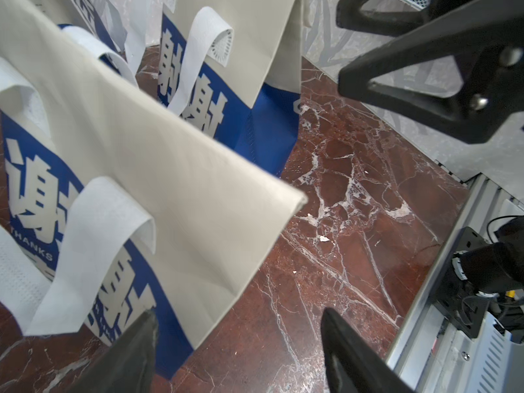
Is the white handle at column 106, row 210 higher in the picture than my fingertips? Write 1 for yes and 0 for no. 1
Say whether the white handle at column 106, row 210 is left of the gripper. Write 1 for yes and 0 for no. 1
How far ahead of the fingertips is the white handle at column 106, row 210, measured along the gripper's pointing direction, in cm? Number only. 2.4
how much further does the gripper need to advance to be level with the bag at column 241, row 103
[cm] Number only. 13.0
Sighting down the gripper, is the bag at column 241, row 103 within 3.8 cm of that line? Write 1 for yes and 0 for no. 0
